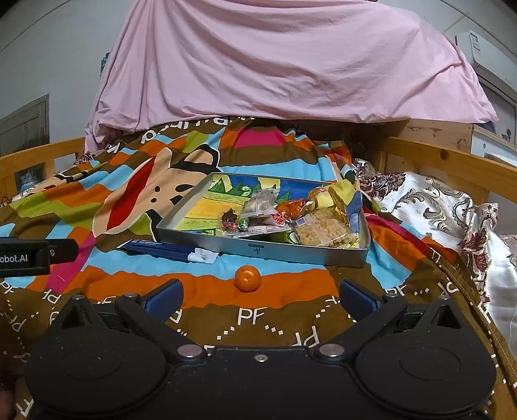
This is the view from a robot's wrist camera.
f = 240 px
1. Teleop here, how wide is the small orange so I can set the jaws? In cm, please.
The width across the small orange works out to 4 cm.
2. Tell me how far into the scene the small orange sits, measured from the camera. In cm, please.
From the look of it, the small orange is 31 cm from the camera.
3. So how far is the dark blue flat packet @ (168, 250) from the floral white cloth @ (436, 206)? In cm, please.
A string stretched from the dark blue flat packet to the floral white cloth would measure 47 cm.
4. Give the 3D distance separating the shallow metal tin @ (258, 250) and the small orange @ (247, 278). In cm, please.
The estimated distance from the small orange to the shallow metal tin is 7 cm.
